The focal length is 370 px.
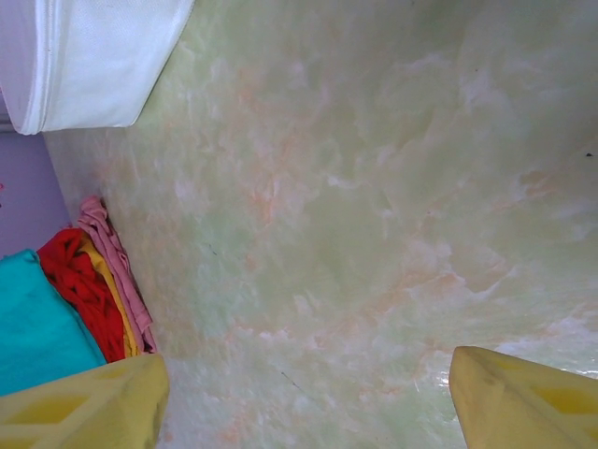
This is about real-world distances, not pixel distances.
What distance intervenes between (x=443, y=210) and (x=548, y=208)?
0.038 metres

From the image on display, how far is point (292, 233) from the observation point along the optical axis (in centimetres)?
22.7

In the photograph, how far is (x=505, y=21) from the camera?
4.80 inches

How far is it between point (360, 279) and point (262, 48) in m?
0.143

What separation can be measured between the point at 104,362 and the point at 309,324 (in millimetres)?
345

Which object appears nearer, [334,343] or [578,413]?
[578,413]

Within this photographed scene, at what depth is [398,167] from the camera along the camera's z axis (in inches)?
6.46

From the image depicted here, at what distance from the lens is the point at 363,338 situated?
204 mm

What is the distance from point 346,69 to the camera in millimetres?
172

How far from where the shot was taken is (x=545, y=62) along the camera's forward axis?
0.117 m

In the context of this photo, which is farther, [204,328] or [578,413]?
[204,328]

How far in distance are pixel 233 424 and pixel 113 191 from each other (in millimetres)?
312

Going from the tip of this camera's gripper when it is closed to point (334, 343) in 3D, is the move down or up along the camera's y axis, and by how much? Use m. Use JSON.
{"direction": "down", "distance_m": 0.036}

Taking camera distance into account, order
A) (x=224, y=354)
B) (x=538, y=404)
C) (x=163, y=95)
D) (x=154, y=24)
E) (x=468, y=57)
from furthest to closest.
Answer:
1. (x=224, y=354)
2. (x=163, y=95)
3. (x=154, y=24)
4. (x=468, y=57)
5. (x=538, y=404)

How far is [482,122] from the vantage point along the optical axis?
134mm

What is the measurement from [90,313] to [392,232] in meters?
0.421

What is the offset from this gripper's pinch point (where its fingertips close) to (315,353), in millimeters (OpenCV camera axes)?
(7, 47, 145)

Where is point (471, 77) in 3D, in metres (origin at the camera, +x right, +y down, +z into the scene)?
(0.063, -0.055, 0.133)

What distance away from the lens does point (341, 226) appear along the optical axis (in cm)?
19.7

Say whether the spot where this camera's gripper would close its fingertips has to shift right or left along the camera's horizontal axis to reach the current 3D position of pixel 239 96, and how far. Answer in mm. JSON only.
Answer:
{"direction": "left", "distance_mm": 42}

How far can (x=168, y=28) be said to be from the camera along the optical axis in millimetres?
252

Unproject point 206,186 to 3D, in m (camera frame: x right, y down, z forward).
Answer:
(-0.075, -0.031, 0.289)

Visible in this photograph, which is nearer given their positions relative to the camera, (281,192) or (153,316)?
(281,192)

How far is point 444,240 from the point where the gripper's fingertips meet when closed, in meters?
0.092

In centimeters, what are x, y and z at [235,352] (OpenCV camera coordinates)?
(-5.8, 11.1, 31.9)

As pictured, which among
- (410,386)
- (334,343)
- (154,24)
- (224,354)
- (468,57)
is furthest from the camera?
(224,354)

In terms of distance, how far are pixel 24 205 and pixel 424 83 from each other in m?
0.815
